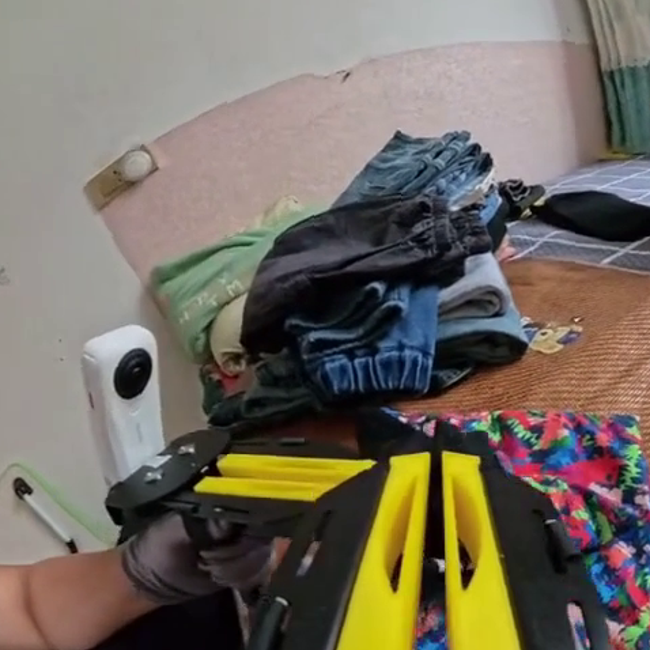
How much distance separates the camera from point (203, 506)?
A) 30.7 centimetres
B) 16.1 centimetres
B
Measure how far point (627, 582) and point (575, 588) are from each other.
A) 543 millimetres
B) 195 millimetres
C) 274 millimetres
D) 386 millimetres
B
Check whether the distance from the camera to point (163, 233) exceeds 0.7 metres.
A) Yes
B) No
A
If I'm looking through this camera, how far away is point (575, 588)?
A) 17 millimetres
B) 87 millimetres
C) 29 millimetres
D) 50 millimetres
D
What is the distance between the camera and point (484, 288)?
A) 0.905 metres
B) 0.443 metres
B
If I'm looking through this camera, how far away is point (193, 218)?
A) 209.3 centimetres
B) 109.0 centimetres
B
